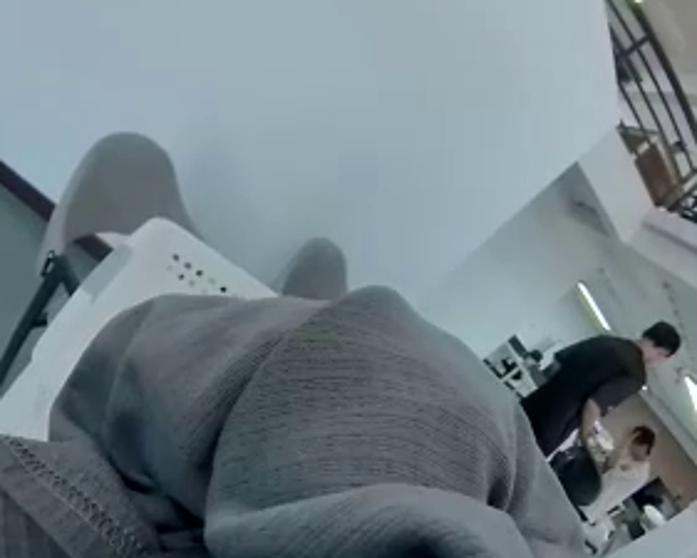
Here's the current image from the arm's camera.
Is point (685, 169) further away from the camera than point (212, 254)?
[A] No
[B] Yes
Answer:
[B]
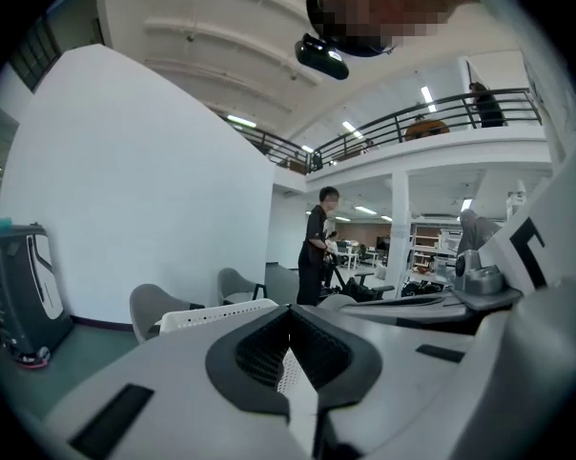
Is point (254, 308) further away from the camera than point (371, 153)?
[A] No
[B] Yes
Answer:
[A]
